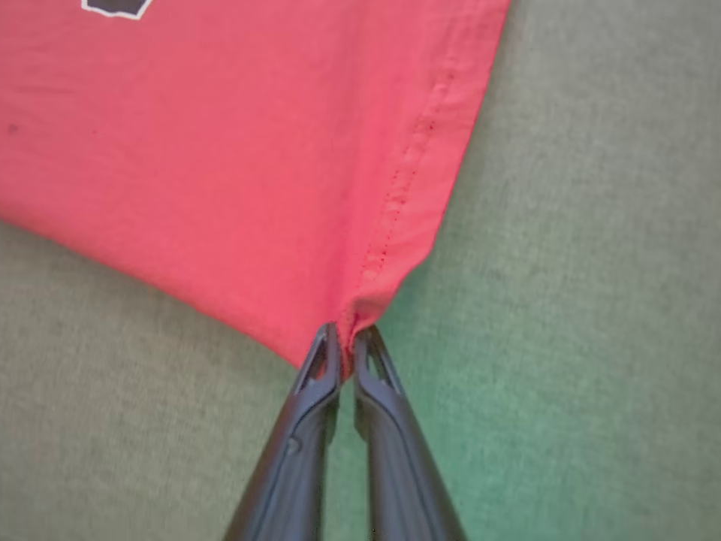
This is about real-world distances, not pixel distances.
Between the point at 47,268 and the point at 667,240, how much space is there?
0.258 m

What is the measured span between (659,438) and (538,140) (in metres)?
0.120

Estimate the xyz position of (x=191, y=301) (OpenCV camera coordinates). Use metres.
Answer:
(-0.066, 0.012, 0.141)

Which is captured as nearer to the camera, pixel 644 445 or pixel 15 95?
pixel 644 445

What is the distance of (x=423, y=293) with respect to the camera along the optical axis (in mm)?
144

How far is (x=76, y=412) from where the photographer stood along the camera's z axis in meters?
0.144

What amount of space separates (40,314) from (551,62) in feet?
0.827

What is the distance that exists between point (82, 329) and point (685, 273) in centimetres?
24.1

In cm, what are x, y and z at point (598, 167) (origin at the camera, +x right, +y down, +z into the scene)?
(9.5, -4.1, 15.5)

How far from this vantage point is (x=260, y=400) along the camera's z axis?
0.139m

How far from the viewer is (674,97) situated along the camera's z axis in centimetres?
16.4

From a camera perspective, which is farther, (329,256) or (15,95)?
(15,95)

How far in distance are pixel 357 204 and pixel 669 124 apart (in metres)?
0.135

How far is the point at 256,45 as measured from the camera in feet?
0.518

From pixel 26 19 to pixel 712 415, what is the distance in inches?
13.08

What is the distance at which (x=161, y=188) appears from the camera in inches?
5.87

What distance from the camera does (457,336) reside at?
0.140 m

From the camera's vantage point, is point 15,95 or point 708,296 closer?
point 708,296

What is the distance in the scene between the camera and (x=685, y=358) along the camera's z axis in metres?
0.133

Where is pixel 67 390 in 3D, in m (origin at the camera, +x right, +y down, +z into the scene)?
(-0.125, 0.051, 0.146)

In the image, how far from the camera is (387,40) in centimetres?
15.4
